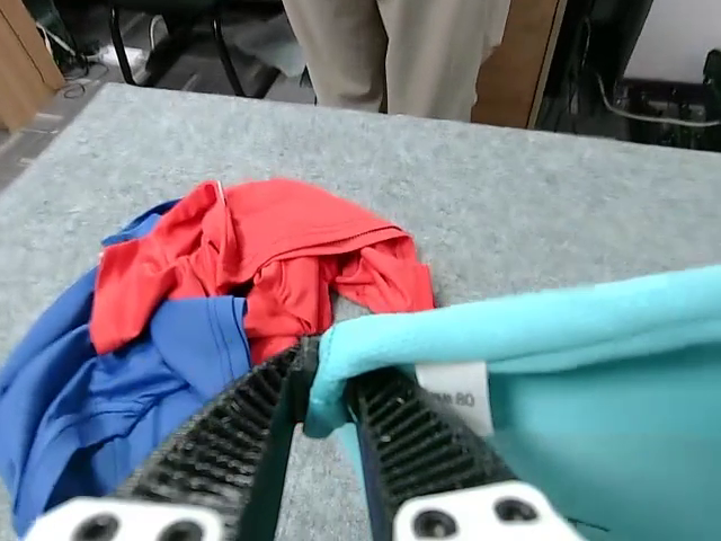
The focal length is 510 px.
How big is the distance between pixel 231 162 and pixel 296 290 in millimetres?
209

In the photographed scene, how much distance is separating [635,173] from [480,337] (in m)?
0.44

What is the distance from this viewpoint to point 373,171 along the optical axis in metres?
0.52

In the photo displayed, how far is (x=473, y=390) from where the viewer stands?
11.8cm

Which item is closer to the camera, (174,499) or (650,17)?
(174,499)

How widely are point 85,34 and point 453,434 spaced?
2.43 metres

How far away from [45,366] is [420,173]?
362 mm

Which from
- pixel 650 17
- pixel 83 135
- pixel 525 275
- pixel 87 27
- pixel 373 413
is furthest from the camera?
pixel 87 27

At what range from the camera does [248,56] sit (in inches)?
70.03

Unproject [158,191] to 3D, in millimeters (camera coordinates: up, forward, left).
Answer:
(77, 543, 200)

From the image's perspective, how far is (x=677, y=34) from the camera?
1227 millimetres

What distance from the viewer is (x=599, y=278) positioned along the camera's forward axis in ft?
1.36

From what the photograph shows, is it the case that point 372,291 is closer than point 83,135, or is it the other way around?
point 372,291

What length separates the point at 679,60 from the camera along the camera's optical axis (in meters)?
1.27

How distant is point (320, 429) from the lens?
0.407ft

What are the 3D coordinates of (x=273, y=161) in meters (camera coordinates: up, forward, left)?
(0.110, 0.548, 0.079)

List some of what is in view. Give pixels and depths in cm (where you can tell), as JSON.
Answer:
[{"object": "crumpled red shirt", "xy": [283, 254], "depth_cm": 42.9}, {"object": "small white sewn-in label", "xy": [453, 397]}, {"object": "teal shirt", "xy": [586, 384]}, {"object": "blue shirt", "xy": [114, 395], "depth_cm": 38.8}]

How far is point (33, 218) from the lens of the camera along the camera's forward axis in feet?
1.79
